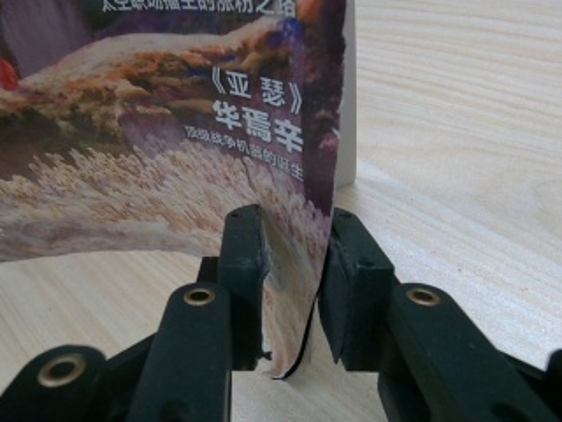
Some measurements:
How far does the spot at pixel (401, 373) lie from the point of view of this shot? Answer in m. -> 0.07
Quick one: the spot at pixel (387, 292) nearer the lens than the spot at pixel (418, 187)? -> Yes.
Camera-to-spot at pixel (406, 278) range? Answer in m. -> 0.14
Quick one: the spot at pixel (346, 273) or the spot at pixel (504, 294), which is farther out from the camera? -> spot at pixel (504, 294)
